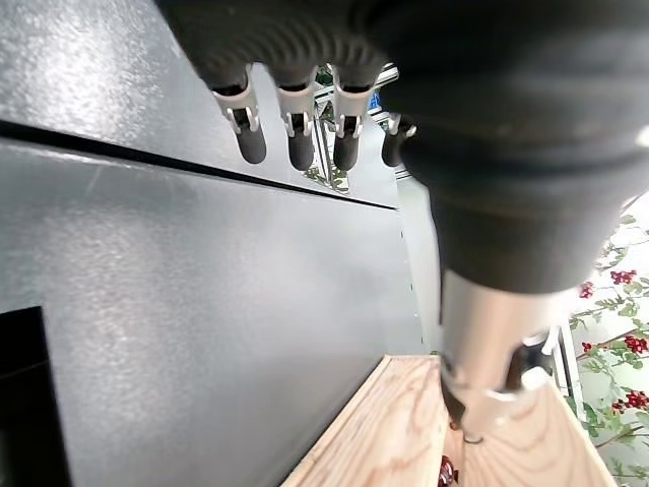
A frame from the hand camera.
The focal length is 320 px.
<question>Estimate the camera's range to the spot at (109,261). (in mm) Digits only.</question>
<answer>128</answer>
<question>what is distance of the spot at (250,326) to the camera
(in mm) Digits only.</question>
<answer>195</answer>
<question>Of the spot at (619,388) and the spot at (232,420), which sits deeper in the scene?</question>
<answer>spot at (619,388)</answer>
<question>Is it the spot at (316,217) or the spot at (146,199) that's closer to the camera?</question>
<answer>spot at (146,199)</answer>
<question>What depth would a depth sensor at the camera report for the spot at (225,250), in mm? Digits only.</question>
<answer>188</answer>
